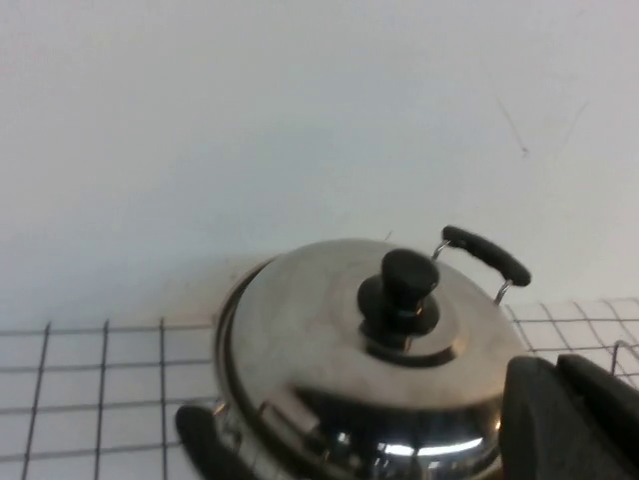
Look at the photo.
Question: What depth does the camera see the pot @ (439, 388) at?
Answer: 34.2 cm from the camera.

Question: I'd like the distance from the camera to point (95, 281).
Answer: Roughly 50.9 cm from the viewpoint.

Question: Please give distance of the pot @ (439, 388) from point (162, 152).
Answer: I'd say 26.3 cm.

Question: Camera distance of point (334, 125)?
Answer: Roughly 47.5 cm.

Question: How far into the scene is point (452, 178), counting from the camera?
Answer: Its depth is about 54.9 cm.

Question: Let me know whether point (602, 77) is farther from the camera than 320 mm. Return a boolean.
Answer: True

